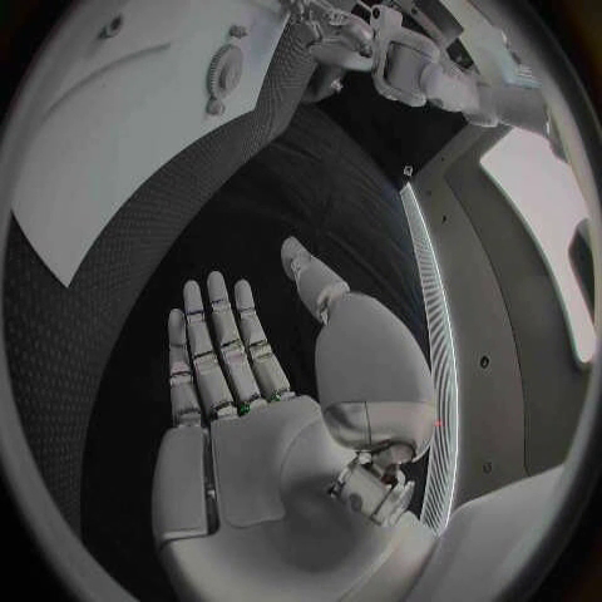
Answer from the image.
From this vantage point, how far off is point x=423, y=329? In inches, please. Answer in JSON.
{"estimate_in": 53.2}
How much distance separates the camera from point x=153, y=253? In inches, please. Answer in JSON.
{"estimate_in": 7.8}
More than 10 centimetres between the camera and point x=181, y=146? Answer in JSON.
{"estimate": true}
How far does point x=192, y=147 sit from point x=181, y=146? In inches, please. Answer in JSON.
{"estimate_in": 1.1}
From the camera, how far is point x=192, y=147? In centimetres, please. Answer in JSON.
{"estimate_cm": 16.6}
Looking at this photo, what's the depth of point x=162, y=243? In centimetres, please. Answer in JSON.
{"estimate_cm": 21.5}
